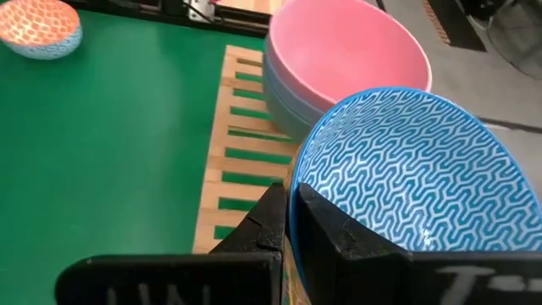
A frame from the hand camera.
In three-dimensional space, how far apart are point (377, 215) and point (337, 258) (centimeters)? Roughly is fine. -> 10 centimeters.
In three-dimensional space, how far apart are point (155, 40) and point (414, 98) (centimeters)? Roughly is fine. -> 58 centimeters.
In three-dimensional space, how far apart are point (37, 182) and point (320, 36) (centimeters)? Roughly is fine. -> 42 centimeters.
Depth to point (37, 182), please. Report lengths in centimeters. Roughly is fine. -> 39 centimeters.
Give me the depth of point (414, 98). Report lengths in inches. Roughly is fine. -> 5 inches.
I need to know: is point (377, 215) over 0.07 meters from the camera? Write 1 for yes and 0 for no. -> 1
